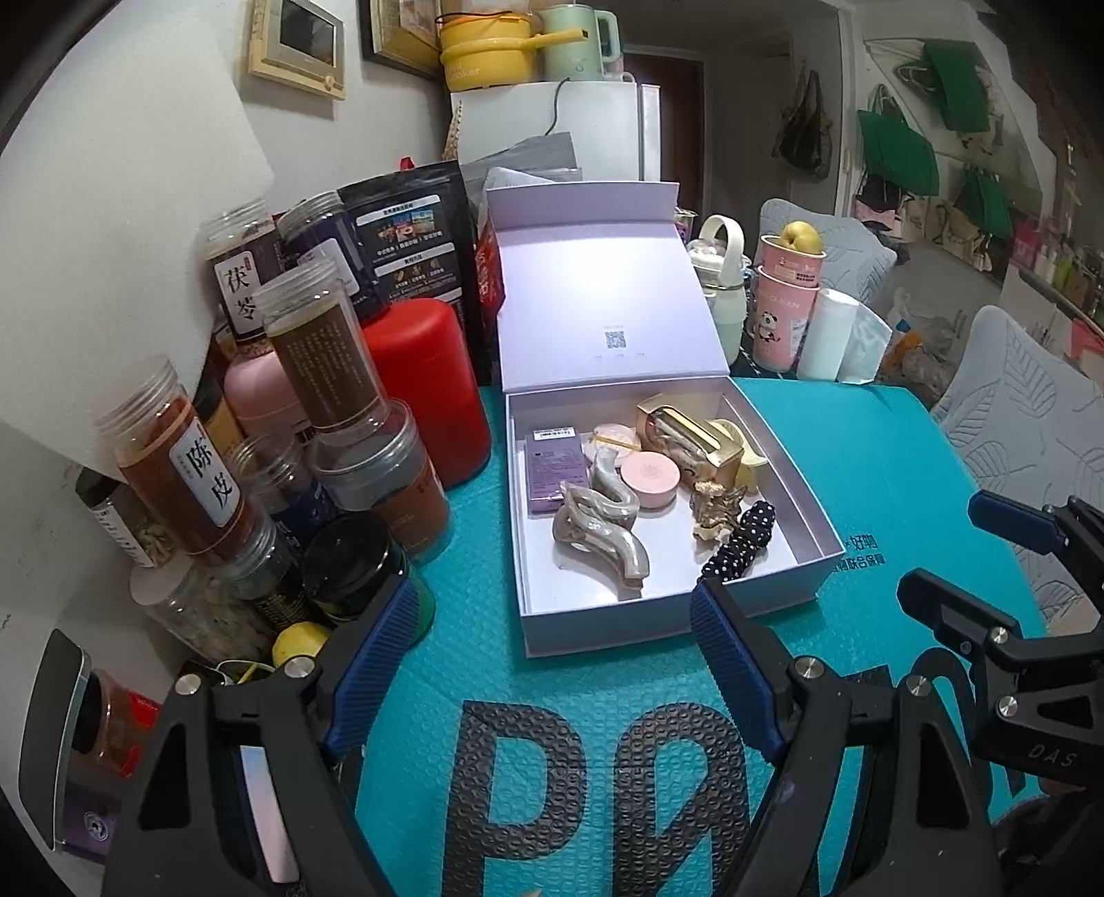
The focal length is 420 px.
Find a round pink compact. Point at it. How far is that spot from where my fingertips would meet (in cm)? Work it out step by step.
Where the fingertips would meet: pixel (548, 576), depth ~ 13.1 cm
Round pink compact: pixel (649, 479), depth ~ 34.1 cm
Ahead = object depth - fingertip depth = 34.1 - 13.1 = 21.0 cm
Right of the fingertips ~ 8.3 cm
Down from the fingertips ~ -2.4 cm
Straight-line distance = sqrt(ahead**2 + right**2 + down**2) = sqrt(21.0**2 + 8.3**2 + (-2.4)**2) = 22.7 cm
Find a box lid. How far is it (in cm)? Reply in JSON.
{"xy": [608, 303], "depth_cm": 40.7}
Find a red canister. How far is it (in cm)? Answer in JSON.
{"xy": [421, 386], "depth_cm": 30.9}
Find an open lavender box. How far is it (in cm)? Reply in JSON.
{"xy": [794, 476], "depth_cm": 29.6}
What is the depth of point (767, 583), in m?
0.236
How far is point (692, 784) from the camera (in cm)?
18.8
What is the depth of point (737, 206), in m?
2.488
